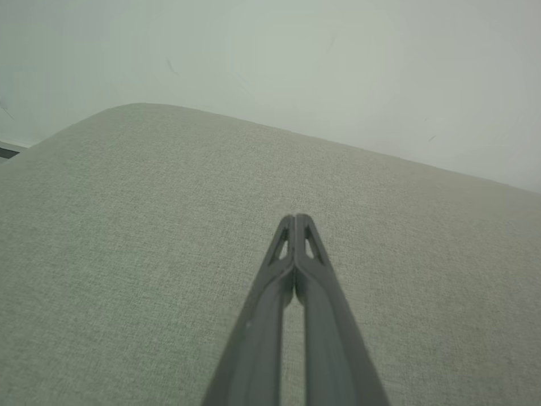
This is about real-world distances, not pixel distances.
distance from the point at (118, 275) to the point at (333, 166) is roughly 28 cm
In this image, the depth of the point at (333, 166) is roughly 37 cm.
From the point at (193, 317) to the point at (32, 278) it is 11 cm.
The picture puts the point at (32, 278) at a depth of 19 cm.
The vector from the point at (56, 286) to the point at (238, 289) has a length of 12 cm.
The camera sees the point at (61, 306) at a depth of 18 cm.
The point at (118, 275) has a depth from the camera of 20 cm.
